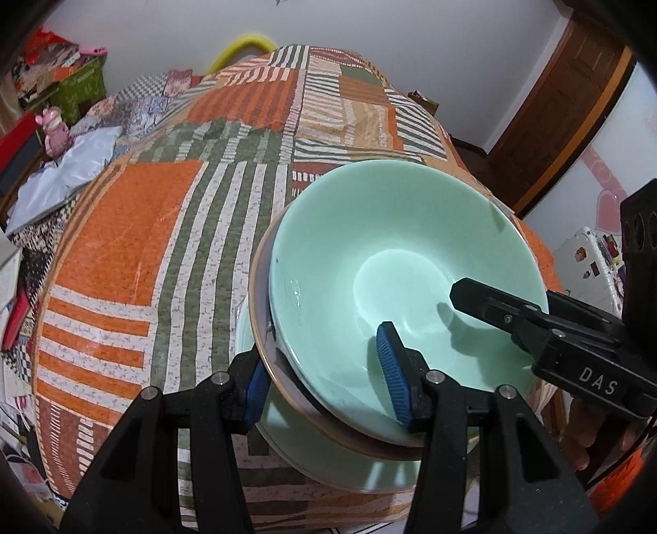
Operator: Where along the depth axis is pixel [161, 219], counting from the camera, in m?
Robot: 0.197 metres
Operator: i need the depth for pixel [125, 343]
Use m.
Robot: 0.133 metres
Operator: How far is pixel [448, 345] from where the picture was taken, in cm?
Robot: 13.3 centimetres
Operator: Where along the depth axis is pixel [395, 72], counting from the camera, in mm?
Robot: 1280 millimetres
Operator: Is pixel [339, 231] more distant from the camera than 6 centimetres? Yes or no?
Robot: yes
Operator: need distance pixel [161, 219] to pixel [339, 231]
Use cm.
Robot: 17.6 centimetres
